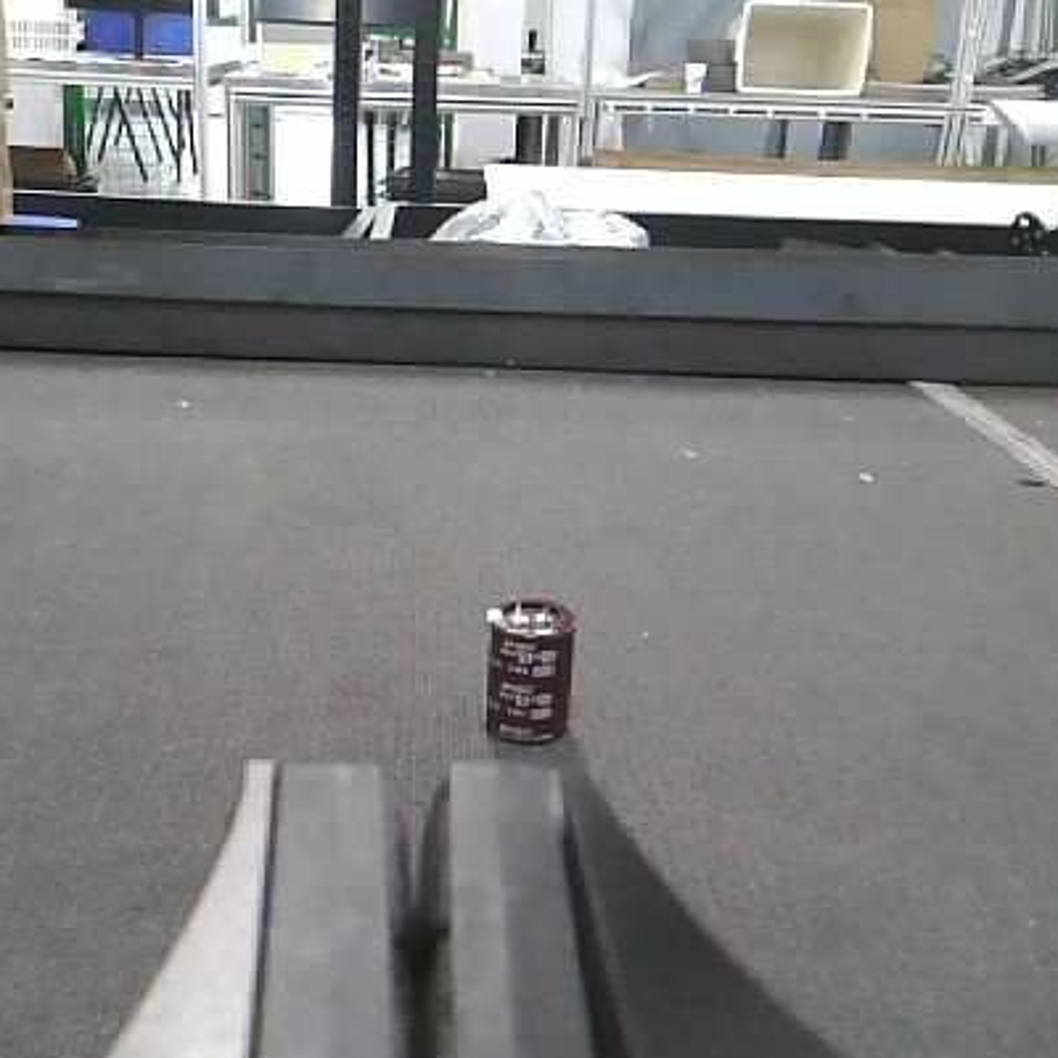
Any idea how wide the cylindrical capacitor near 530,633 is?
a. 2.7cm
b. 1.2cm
a.
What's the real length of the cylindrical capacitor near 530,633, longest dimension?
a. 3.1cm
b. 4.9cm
b.
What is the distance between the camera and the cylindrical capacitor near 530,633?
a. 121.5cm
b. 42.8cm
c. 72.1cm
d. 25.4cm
b.
